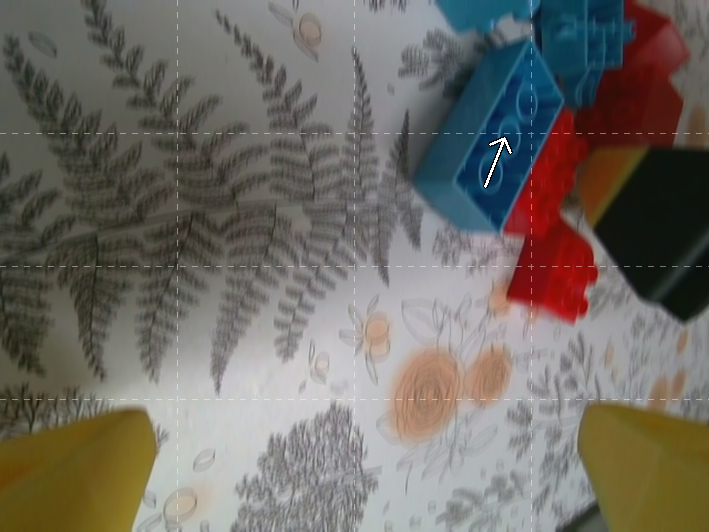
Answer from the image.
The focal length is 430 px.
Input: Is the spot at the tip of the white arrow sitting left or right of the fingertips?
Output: right
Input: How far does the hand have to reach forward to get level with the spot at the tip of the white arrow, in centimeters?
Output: 9.2
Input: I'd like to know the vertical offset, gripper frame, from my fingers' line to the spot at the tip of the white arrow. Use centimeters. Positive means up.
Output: 4.6
